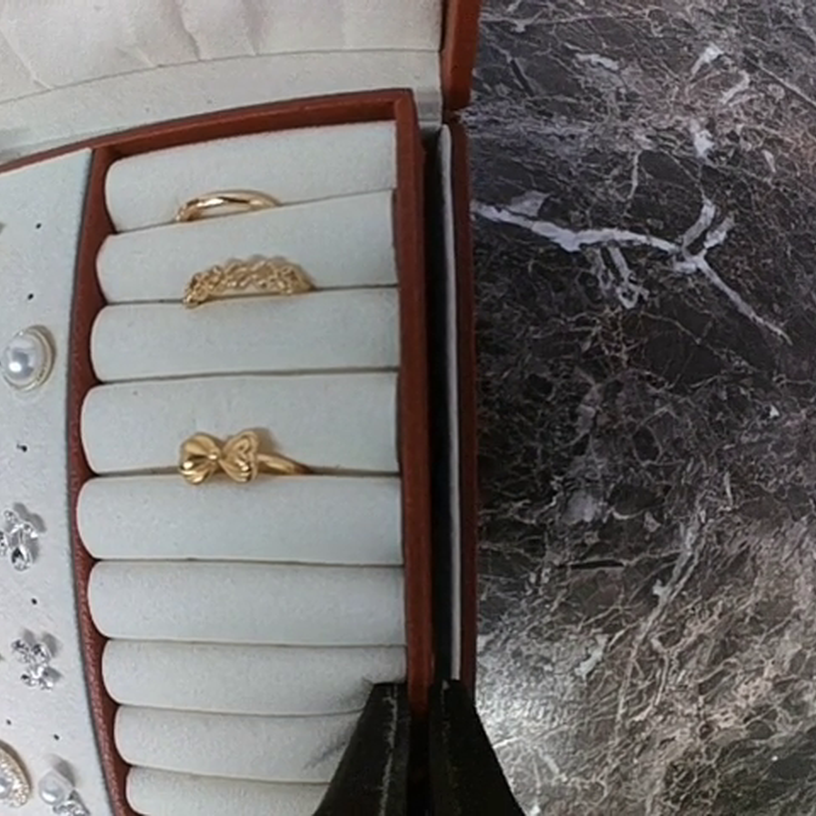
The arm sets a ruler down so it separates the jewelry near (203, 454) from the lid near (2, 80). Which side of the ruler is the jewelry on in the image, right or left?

Right.

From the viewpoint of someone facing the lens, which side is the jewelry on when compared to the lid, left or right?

Left.

